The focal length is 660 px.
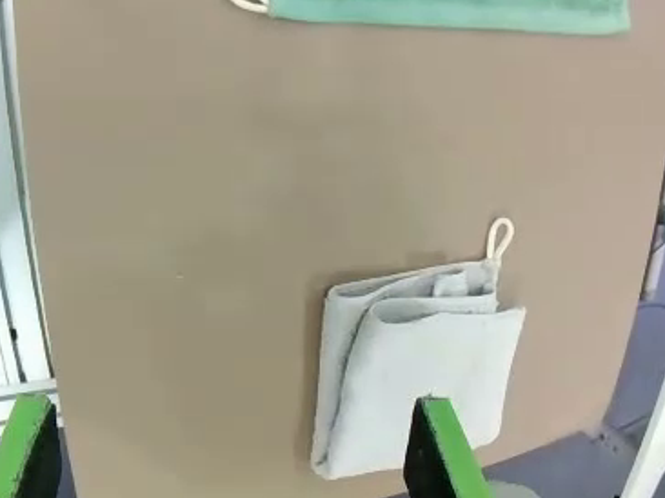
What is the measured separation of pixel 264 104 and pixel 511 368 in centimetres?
36.9

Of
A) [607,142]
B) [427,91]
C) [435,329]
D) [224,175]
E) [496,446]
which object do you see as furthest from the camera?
[496,446]

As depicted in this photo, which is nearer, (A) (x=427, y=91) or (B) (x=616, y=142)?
(A) (x=427, y=91)

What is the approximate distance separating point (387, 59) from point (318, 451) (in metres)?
0.327

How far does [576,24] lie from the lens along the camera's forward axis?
51.6 centimetres

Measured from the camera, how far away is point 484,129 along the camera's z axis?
514mm

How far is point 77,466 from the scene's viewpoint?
0.476 metres

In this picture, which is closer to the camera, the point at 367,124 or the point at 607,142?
the point at 367,124

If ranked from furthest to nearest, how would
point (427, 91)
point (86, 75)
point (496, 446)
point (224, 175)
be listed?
point (496, 446)
point (427, 91)
point (224, 175)
point (86, 75)

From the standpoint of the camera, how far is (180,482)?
52.2 centimetres

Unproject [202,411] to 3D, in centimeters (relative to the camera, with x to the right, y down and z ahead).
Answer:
(-10.0, 12.9, 50.3)

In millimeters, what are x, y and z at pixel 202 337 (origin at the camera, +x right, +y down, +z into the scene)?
(-95, 66, 478)

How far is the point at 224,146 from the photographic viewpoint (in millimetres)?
432

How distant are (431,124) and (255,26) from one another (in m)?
0.158

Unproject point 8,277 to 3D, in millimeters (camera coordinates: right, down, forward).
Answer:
(-285, 27, 533)

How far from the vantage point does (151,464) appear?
50.4 centimetres

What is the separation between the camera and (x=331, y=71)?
0.444m

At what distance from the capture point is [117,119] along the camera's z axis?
1.296 feet

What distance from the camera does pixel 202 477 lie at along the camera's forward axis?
0.529m

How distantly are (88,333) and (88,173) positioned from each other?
0.117 meters

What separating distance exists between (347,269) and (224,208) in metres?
0.115

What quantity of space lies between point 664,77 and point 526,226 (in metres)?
0.218
